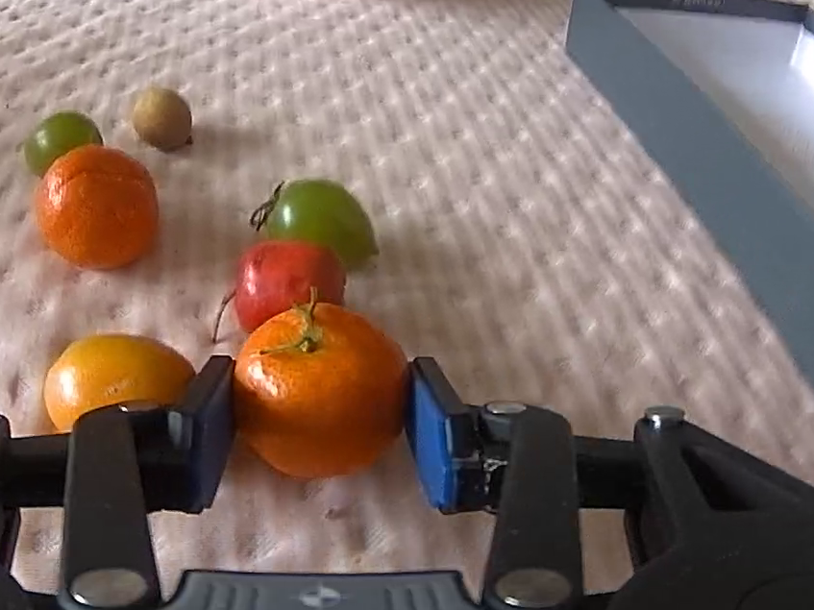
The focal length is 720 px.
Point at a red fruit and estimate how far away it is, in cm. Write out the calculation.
Position in the image: (289, 282)
Edges: (232, 294), (340, 260)
Size in the image = sqrt((340 - 232)**2 + (294 - 260)**2) = 113 px
True size ~ 3.0 cm
Depth = focal length * true size / size in the image = 720 * 3.0 / 113 = 19.1 cm
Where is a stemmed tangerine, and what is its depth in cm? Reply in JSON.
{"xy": [321, 393], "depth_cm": 13.3}
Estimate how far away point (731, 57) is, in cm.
36.7
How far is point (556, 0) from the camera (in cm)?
42.7
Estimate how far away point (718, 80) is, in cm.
34.2
